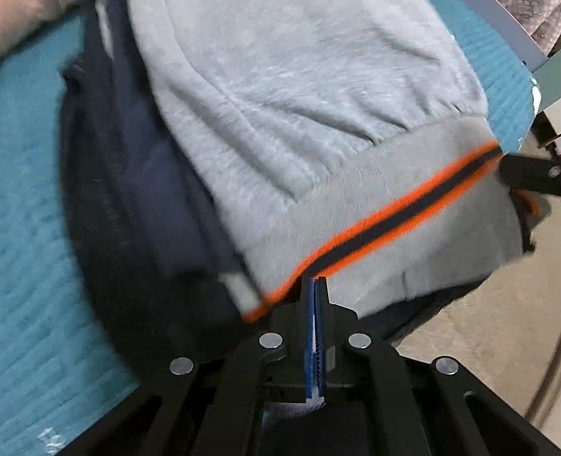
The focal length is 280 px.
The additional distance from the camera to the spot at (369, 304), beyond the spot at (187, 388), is 7.3 cm.
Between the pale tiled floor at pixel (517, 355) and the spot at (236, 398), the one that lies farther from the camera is the pale tiled floor at pixel (517, 355).
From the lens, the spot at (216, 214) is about 11.2 cm away.
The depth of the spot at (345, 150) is 11.2 cm.
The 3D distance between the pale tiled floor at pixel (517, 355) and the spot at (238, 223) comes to 112.9 cm.
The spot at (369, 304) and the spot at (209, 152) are 9.9 cm apart.
